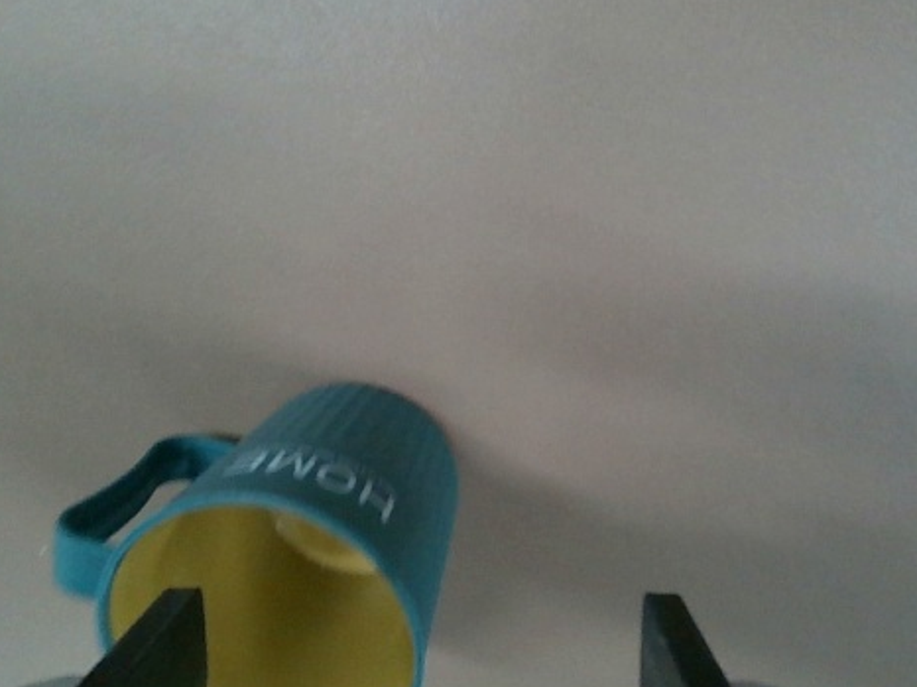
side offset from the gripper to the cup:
6.4 cm left
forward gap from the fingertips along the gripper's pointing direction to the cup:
10.6 cm
